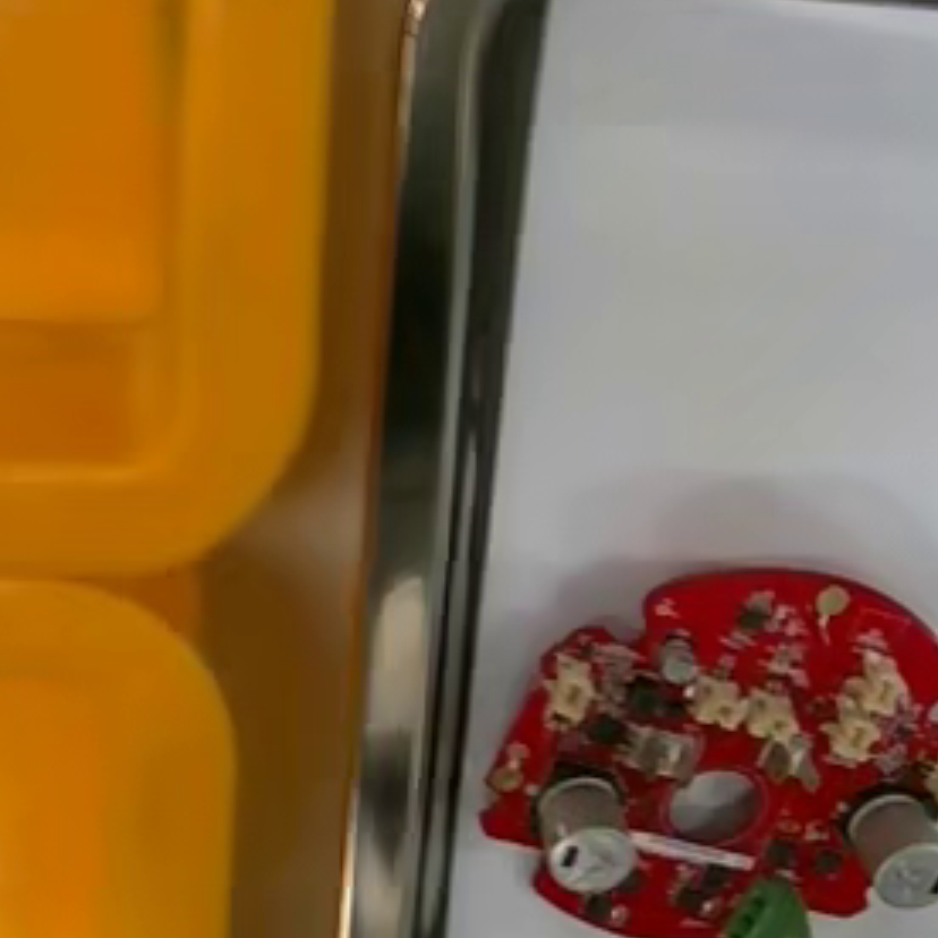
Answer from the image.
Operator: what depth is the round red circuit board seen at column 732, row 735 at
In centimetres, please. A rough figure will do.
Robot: about 25 cm
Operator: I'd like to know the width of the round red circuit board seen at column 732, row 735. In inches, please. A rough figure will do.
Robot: about 3 in
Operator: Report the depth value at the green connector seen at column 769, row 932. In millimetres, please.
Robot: about 261 mm
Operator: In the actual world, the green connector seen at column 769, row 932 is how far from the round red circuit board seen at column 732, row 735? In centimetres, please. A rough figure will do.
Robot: about 4 cm
